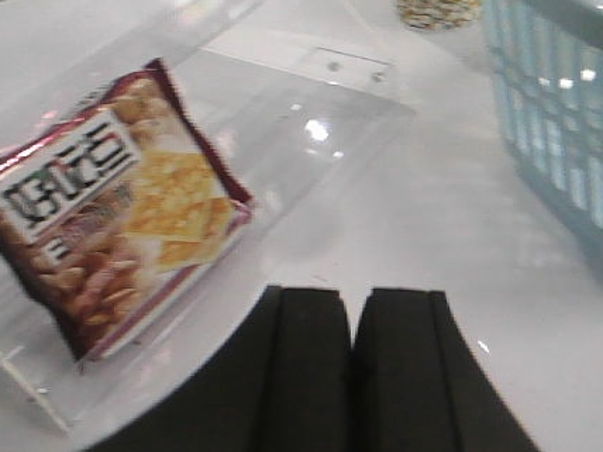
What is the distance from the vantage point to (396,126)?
537 millimetres

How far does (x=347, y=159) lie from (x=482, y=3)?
0.16m

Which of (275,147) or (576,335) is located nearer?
(576,335)

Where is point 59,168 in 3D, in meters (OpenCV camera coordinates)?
(-0.127, -0.031, 0.377)

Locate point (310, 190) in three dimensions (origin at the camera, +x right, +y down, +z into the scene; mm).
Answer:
(7, -26, 502)

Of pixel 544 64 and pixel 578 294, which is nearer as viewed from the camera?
pixel 544 64

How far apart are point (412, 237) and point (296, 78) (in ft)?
0.77

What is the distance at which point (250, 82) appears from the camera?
62.8cm

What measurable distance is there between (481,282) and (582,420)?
3.91 inches

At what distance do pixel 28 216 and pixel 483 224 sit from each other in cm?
26.7

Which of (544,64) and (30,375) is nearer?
(544,64)

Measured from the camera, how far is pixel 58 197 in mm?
377

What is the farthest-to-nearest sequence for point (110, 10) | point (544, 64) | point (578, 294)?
point (110, 10)
point (578, 294)
point (544, 64)

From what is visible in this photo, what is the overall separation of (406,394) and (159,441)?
0.096ft

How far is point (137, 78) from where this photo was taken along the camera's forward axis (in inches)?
16.08

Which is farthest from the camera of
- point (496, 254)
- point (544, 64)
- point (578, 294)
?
point (496, 254)

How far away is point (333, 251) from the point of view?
1.489 ft

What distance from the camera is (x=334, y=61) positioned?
62.6cm

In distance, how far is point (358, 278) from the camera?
432mm

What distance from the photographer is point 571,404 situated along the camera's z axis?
1.124 feet

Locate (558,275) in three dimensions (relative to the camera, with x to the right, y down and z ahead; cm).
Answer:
(15.1, 2.9, 40.1)

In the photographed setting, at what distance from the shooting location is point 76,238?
385 mm

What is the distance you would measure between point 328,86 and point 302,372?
0.53m
